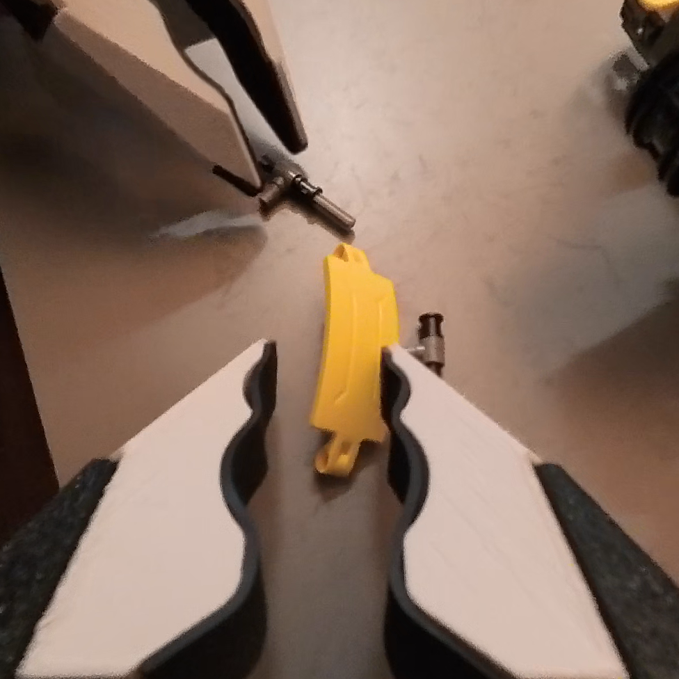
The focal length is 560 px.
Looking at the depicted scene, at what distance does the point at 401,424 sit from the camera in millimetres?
103

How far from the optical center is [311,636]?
0.139m

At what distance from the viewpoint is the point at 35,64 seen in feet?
0.716

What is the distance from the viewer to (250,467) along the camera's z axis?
0.103 meters

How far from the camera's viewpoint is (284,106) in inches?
7.10

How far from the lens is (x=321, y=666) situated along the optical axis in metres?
0.136

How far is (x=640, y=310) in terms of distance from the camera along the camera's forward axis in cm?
17.7

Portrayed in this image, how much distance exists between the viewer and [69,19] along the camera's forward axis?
0.141 metres

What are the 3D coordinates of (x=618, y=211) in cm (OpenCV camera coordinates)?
(9.2, -4.0, 19.2)

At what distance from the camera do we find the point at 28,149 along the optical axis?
20.3 cm
